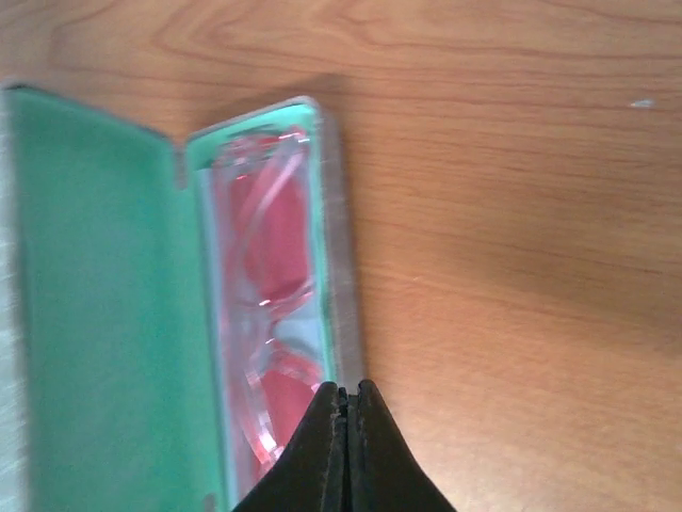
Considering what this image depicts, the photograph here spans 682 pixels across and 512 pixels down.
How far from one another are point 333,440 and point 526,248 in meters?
0.087

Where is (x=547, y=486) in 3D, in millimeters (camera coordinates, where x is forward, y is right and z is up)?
(122, 61, -69)

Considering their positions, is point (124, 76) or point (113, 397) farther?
point (124, 76)

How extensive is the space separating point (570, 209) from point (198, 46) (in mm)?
166

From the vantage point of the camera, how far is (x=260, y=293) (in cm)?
15.9

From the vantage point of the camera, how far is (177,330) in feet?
0.532

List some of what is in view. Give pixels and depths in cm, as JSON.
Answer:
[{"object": "open green-lined case", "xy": [97, 300], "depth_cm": 13.5}, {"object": "sunglasses", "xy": [268, 268], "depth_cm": 15.7}]

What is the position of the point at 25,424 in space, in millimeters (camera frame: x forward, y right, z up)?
(113, -87, -47)

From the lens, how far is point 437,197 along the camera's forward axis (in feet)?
0.447

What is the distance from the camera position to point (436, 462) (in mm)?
137

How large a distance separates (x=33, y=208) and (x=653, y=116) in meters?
0.174

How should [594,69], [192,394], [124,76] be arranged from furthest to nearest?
[124,76] → [192,394] → [594,69]

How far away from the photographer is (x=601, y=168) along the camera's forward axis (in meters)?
0.115

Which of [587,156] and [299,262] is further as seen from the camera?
[299,262]

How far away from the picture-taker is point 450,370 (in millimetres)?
135

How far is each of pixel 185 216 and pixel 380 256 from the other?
8.0cm

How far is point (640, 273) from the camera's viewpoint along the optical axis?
111 millimetres

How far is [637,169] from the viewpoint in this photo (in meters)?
0.111
